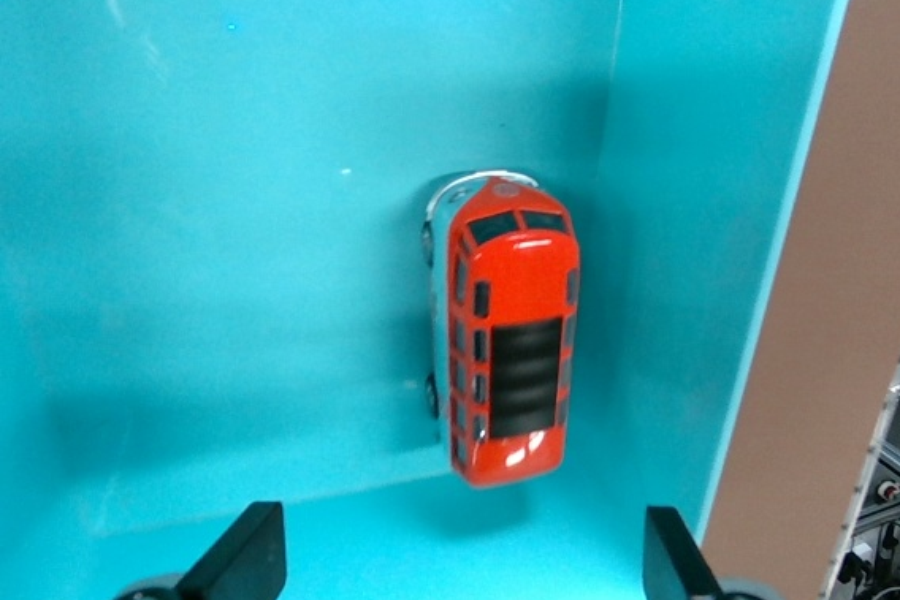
Which horizontal and vertical shift centers the end effector on the orange bus near (511, 326)? Answer in a sentence.

To point right at the orange bus near (511, 326), I need to shift 0.01 metres to the right and 0.04 metres up.

What's the sideways correction so the jaws line up with the blue box near (683, 152)? Answer in a sentence.

The off-center distance of the blue box near (683, 152) from the gripper centerline is 0.07 metres to the right.

What forward distance along the tool axis separates the fingertips from the blue box near (683, 152)? Answer in a sentence.

Moving straight along its axis, the tool tip reaches the level of the blue box near (683, 152) after 0.07 metres.

